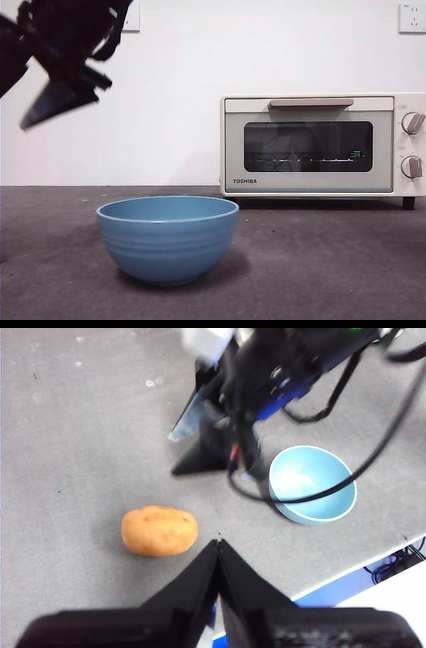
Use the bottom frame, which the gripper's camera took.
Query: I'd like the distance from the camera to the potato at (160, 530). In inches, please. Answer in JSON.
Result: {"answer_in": 13.8}
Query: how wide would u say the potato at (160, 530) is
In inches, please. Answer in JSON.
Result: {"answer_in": 2.4}
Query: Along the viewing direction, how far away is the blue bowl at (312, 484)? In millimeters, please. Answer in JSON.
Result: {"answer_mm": 461}
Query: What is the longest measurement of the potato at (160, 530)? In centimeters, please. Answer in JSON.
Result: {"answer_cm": 9.1}
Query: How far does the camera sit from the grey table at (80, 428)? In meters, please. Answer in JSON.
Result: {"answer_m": 0.481}
